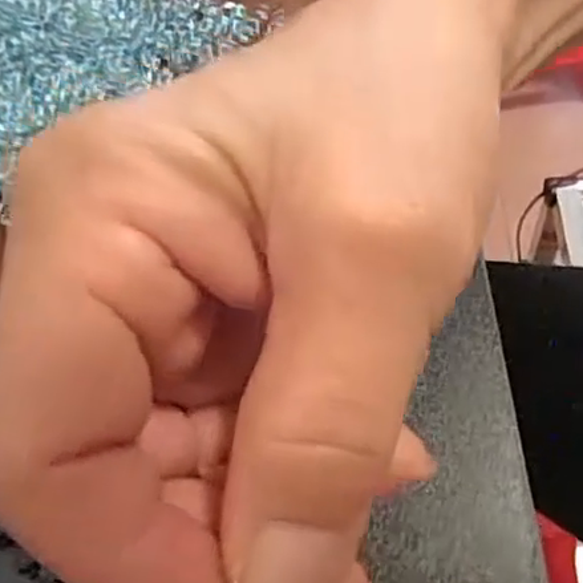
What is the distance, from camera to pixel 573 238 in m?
0.74

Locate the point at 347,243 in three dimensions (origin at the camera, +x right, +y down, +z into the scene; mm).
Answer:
(8, -7, 106)

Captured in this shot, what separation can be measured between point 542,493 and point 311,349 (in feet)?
1.38

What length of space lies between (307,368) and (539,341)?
1.385ft

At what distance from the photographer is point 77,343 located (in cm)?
10.4

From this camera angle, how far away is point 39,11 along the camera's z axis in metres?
0.28

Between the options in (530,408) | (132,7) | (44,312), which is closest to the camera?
(44,312)

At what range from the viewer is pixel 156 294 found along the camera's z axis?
0.357 feet

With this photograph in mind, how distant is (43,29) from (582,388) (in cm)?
37.7

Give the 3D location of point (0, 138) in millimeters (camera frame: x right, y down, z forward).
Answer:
(-96, -51, 261)

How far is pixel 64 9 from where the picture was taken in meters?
0.28

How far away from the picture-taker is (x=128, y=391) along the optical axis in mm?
107

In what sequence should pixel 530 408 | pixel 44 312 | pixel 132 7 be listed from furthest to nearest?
pixel 530 408, pixel 132 7, pixel 44 312

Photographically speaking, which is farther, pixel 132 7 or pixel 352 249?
pixel 132 7

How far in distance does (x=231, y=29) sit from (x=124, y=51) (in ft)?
0.13

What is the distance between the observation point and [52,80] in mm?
270

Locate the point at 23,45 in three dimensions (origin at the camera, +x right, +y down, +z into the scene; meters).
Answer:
(-0.095, -0.088, 0.279)

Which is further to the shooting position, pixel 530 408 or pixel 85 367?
pixel 530 408

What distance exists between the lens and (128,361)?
4.21 inches

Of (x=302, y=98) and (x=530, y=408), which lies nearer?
(x=302, y=98)

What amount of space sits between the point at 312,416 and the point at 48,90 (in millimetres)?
201

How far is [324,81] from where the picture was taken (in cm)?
11.8
